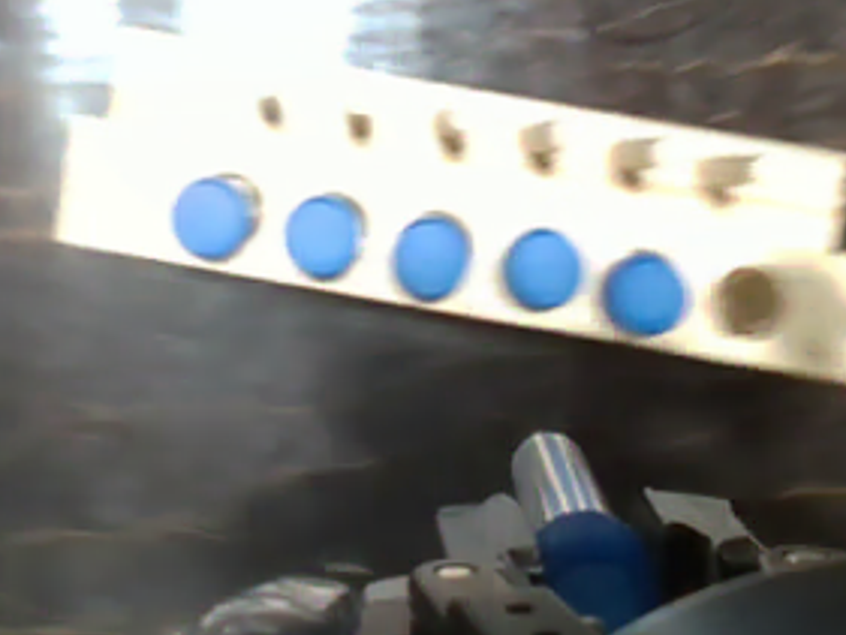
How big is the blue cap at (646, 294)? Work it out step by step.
Physical size ≈ 2.1 cm
Edges: (606, 315), (679, 278)
Size in pixels = √((679 - 606)² + (315 - 278)²) = 82 px
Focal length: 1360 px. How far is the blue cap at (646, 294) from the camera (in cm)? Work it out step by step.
Distance = focal length · physical size / size in pixels = 1360 · 2.1 / 82 = 34.8 cm
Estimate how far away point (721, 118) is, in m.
0.455
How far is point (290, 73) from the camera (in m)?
0.445
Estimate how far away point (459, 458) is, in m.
0.460
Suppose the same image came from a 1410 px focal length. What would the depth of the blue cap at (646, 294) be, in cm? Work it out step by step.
Distance = focal length · physical size / size in pixels = 1410 · 2.1 / 82 = 36.1 cm
